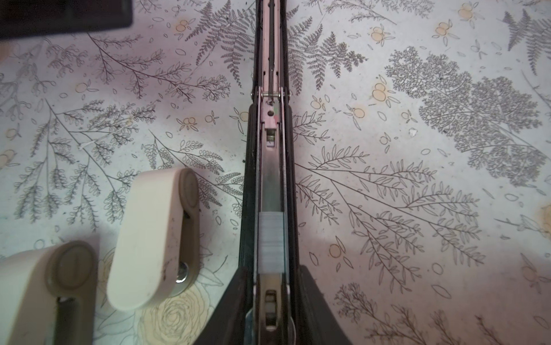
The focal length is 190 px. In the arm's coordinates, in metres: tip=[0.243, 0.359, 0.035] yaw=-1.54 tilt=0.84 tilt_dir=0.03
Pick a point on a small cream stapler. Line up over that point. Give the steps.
Small cream stapler: at (48, 278)
Going straight down, the gripper lands at: (270, 278)
Offset right in the picture: about -0.106 m
Offset up in the picture: about 0.001 m
Picture right, in the arm's axes = (cos(yaw), sin(yaw)) = (cos(-1.54), sin(-1.54)) = (0.031, -1.000)
Picture up, in the arm's axes = (-sin(yaw), cos(yaw)) = (1.000, 0.031)
Move = offset right * picture right + offset up * picture up = -0.106 * (0.031, -1.000) + 0.001 * (1.000, 0.031) = (-0.002, 0.106) m
New position = tip + move = (0.243, 0.359) + (-0.002, 0.106) = (0.241, 0.465) m
Length of the move = sqrt((-0.002)^2 + 0.106^2) = 0.106 m
Lined up before the move (within 0.02 m)? 0.106 >= 0.02, so no
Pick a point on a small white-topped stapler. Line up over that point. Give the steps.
Small white-topped stapler: at (155, 260)
Going straight down, the gripper lands at: (270, 278)
Offset right in the picture: about -0.050 m
Offset up in the picture: about 0.009 m
Picture right, in the arm's axes = (cos(yaw), sin(yaw)) = (cos(-1.54), sin(-1.54)) = (0.031, -1.000)
Picture up, in the arm's axes = (-sin(yaw), cos(yaw)) = (1.000, 0.031)
Move = offset right * picture right + offset up * picture up = -0.050 * (0.031, -1.000) + 0.009 * (1.000, 0.031) = (0.007, 0.050) m
New position = tip + move = (0.243, 0.359) + (0.007, 0.050) = (0.250, 0.409) m
Length of the move = sqrt(0.007^2 + 0.050^2) = 0.050 m
Lined up before the move (within 0.02 m)? 0.050 >= 0.02, so no
